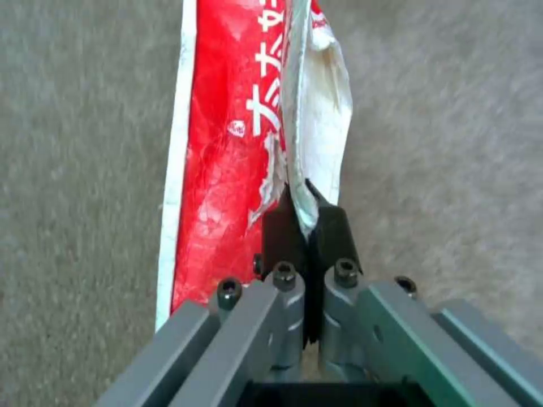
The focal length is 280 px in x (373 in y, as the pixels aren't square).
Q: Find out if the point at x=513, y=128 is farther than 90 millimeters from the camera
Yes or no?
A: Yes.
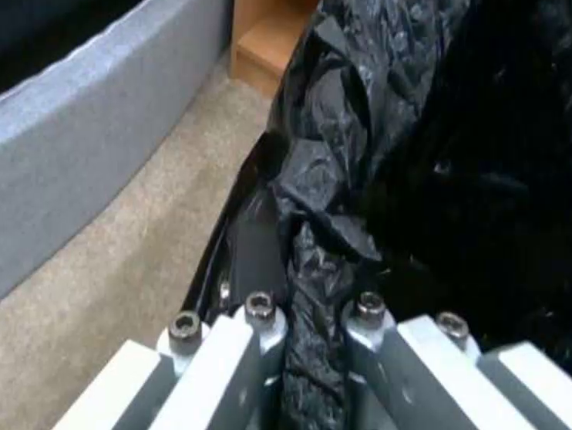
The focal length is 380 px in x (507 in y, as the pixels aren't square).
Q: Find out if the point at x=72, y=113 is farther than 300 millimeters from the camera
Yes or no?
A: Yes.
